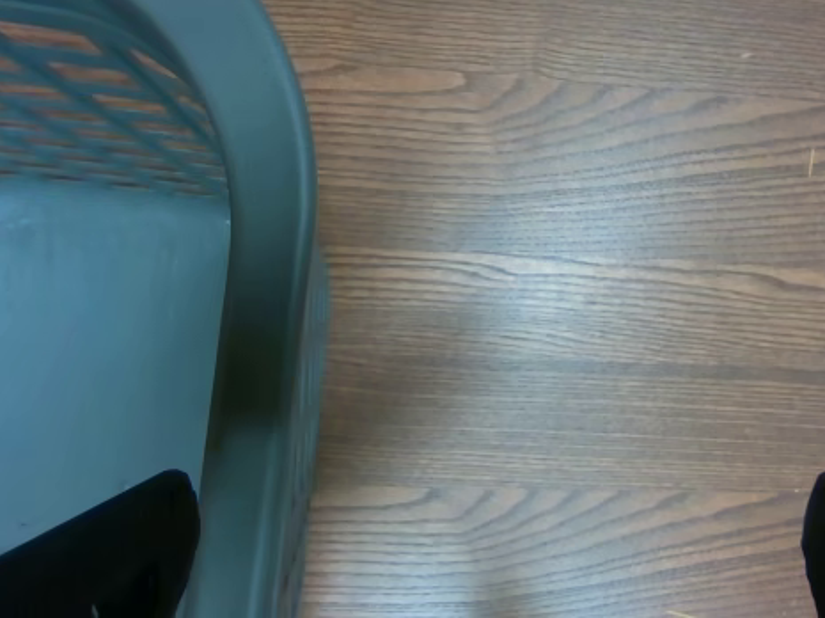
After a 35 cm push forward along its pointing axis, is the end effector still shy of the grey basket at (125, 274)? nope
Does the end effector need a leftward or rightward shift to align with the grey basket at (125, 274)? left
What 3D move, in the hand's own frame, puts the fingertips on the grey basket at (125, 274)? left: 23.0 cm / down: 7.2 cm / forward: 25.9 cm
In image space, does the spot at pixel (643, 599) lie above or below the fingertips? below
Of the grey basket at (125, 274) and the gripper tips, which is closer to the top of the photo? the grey basket at (125, 274)
